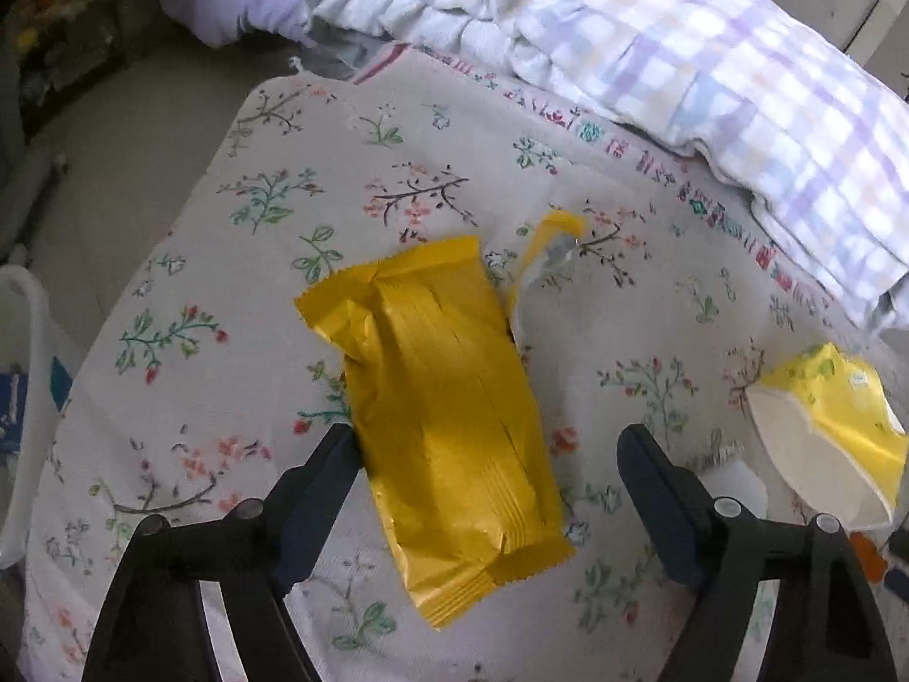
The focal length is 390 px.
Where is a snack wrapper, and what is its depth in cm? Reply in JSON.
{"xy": [438, 390], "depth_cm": 11.6}
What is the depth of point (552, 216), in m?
0.19
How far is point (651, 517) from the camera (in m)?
0.08
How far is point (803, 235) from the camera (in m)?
0.20
